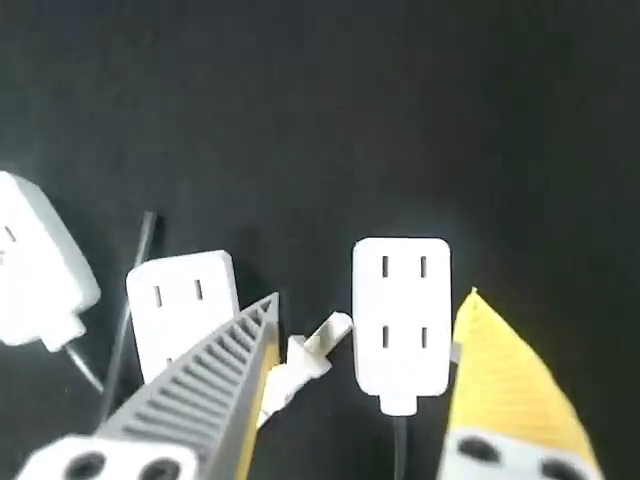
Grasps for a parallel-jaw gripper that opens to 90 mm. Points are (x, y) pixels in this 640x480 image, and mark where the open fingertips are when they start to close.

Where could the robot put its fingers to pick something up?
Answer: [[315, 321], [475, 321]]

